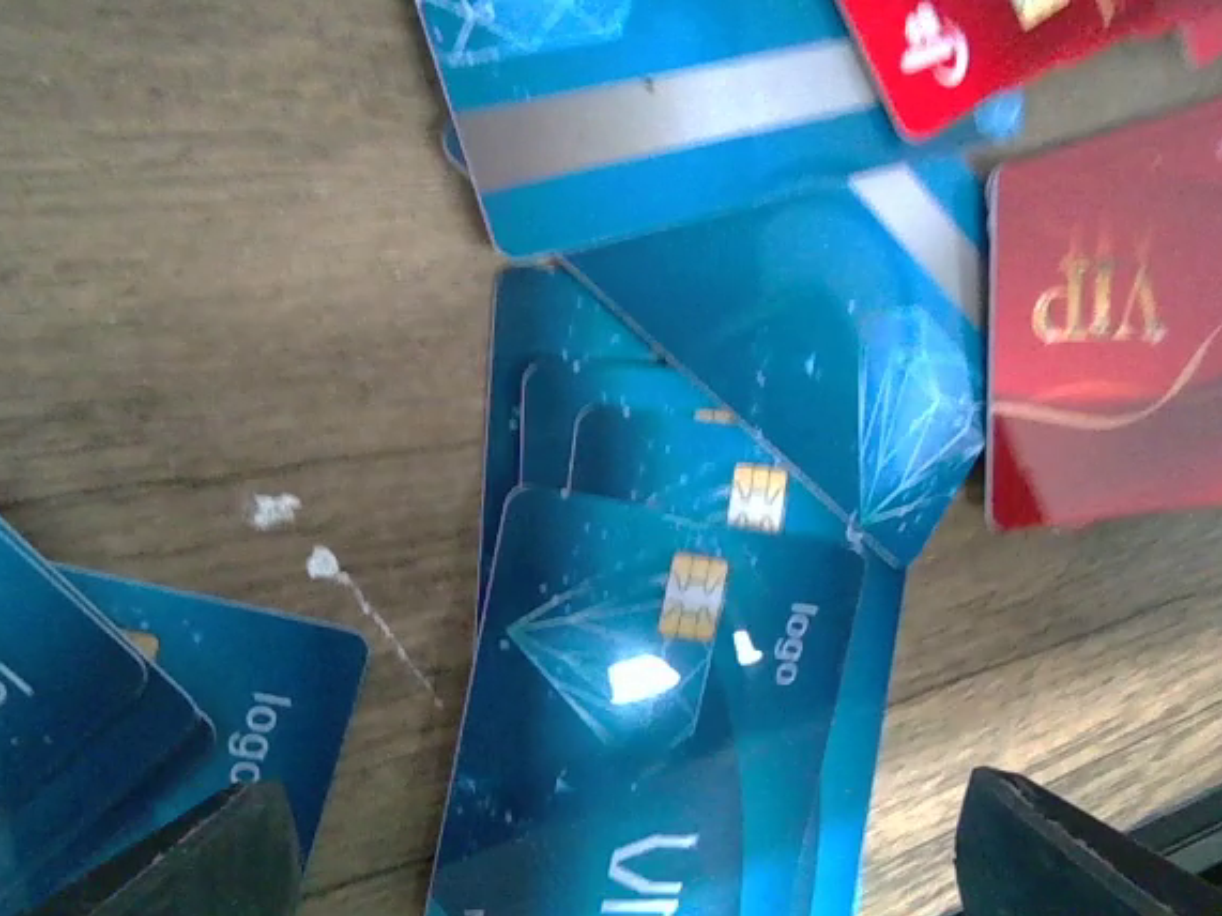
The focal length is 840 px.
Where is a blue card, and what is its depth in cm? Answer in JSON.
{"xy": [630, 822], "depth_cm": 11.3}
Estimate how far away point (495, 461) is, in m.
0.104
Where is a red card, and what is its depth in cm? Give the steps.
Location: (1143, 240)
Opposite edges: (1142, 125), (1142, 512)
Size in the image = 512 - 125 = 387 px
True size ≈ 6.3 cm
Depth = focal length × true size / size in the image = 840 × 6.3 / 387 = 13.7 cm
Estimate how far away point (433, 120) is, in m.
0.098
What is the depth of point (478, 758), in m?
0.105
